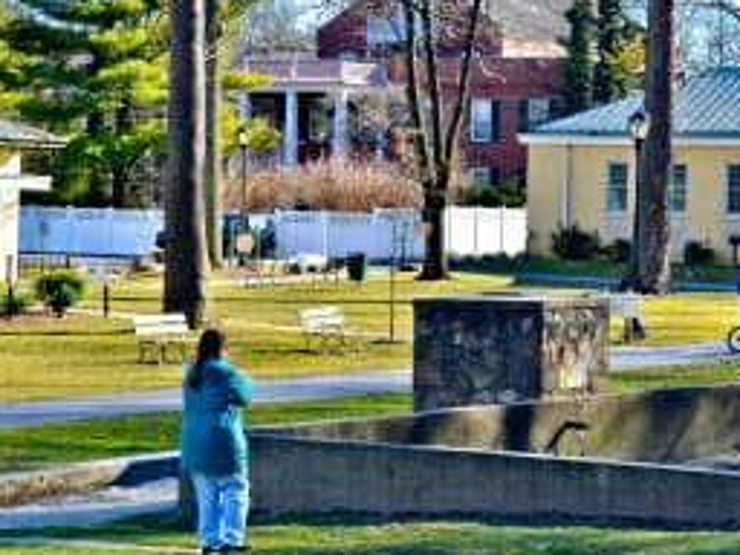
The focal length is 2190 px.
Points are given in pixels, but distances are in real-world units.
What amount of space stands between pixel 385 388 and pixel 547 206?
143 ft

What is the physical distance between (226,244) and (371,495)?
1930 inches

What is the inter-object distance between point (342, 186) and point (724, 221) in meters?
15.1

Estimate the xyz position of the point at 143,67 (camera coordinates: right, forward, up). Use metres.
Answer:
(-6.85, 66.03, 6.33)

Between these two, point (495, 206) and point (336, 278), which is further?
point (495, 206)

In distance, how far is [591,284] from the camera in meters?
56.4

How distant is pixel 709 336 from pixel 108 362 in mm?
11916

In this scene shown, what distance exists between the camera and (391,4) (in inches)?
2474

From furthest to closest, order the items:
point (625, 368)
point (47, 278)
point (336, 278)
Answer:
point (336, 278), point (47, 278), point (625, 368)

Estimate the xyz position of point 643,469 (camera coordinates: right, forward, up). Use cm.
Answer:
(194, 1557, -137)

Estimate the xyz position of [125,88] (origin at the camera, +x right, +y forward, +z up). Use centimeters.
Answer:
(-738, 6618, 573)

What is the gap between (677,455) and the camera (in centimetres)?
2101

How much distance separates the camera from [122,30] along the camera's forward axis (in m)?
66.8

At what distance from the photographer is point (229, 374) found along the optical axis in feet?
45.2

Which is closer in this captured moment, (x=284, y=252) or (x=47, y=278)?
(x=47, y=278)

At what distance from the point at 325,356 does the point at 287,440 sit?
16223mm

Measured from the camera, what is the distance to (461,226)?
69702 millimetres

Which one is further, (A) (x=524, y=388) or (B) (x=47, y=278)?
(B) (x=47, y=278)

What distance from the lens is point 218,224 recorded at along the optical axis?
55.1 metres

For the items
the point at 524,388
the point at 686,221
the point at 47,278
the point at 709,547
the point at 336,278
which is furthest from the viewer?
the point at 686,221

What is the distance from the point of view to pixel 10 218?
45796mm

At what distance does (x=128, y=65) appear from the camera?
65974mm

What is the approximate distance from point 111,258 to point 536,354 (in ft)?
144
